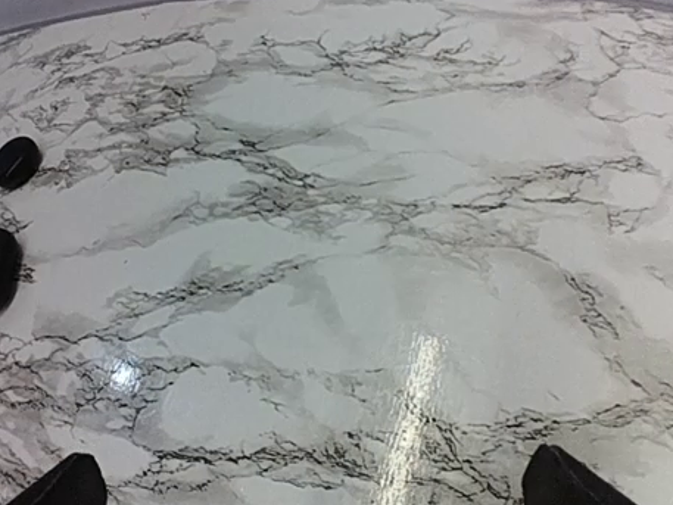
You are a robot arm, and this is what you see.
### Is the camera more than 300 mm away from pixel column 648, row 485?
No.

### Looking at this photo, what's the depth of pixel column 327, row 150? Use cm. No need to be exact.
Pixel column 327, row 150 sits about 31 cm away.

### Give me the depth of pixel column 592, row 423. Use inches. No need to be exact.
Maybe 8 in.

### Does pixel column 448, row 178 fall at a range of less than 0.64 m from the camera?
Yes.

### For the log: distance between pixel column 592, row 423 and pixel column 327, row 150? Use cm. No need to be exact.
Somewhere around 22 cm.

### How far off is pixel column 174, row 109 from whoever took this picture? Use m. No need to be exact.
I'd estimate 0.37 m.

